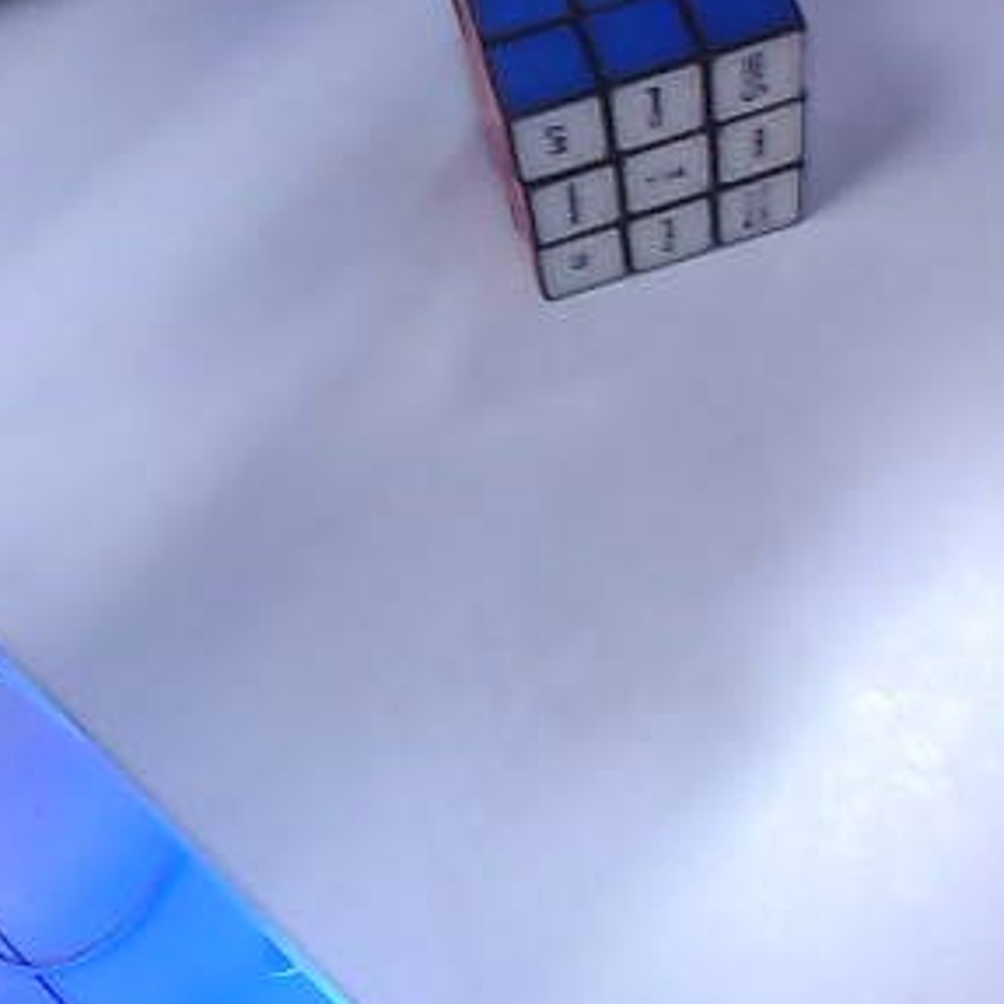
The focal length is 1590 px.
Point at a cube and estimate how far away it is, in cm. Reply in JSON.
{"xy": [638, 64], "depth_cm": 29.7}
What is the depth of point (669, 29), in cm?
29.9
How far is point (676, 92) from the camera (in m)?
0.300
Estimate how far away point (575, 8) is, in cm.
30.6
